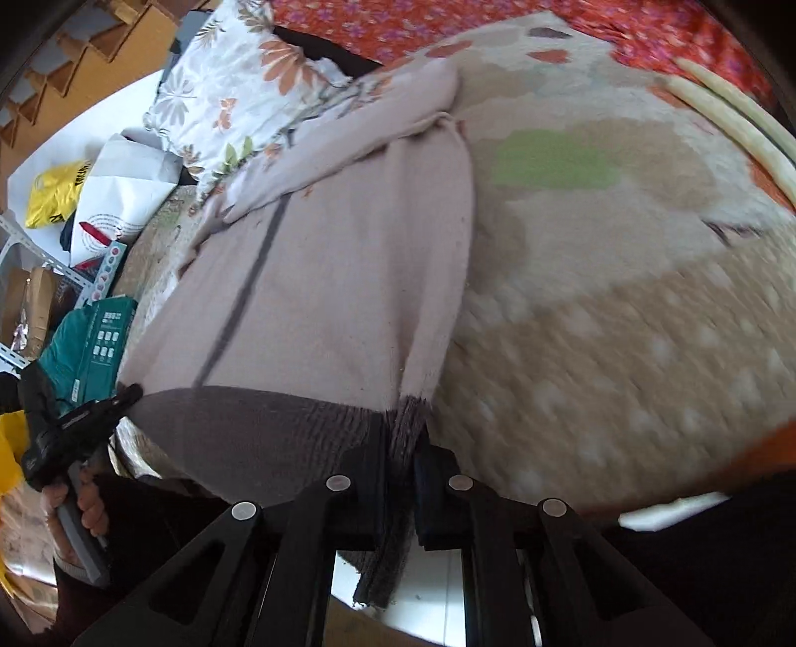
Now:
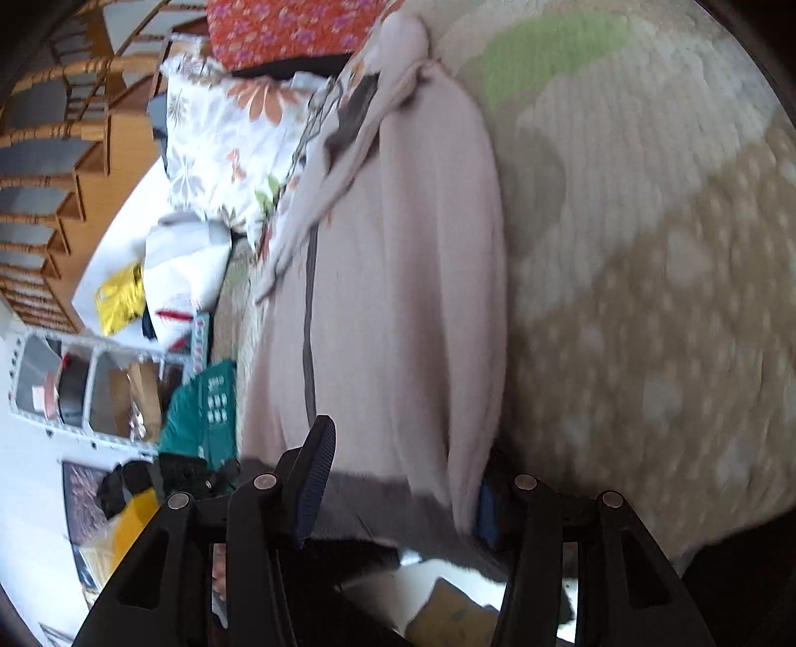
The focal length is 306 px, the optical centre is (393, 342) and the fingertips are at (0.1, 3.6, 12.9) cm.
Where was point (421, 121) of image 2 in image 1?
[423, 156]
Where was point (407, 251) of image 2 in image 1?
[390, 247]
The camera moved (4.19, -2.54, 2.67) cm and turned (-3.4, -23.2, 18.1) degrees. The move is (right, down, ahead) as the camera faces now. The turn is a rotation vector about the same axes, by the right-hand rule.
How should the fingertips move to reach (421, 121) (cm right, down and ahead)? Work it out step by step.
Same point in image 1: (423, 156)
Lens distortion: too large to triangulate
Depth by eye ≈ 14.1 cm
Right of the camera ≈ 1.6 cm
Down from the camera ≈ -12.6 cm
From the fingertips = (right, down, depth) - fingertips = (1.6, -12.6, 14.1) - (0.1, 3.6, 12.9) = (1.5, -16.2, 1.2) cm
If I closed now, would that point be between the fingertips? no
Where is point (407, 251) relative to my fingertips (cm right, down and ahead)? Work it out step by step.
Same point in image 1: (390, 247)
Lens distortion: small
Without the rotation = (390, 247) rotated by (3.4, 23.2, -18.1) degrees = (483, 206)
Disparity in x = 483 - 407 = 76 px
Pixels from centre = 483 - 393 = 90 px
Depth = (focal length · move right - pixels from centre · move ahead) / disparity = (306 · 4.19 - 90 · 2.67) / 76 = (1282.14 - 240.3) / 76 = 1041.84 / 76 = 13.7 cm
Right of the camera = (x - centre x) · depth / focal length = (407 - 393) · 13.7 / 306 = 0.6 cm
Down from the camera = (y - centre y) · depth / focal length = (251 - 342) · 13.7 / 306 = -4.1 cm
From the fingertips = (right, down, depth) - fingertips = (0.6, -4.1, 13.7) - (0.1, 3.6, 12.9) = (0.5, -7.7, 0.8) cm
If I closed now, would that point be between the fingertips? no
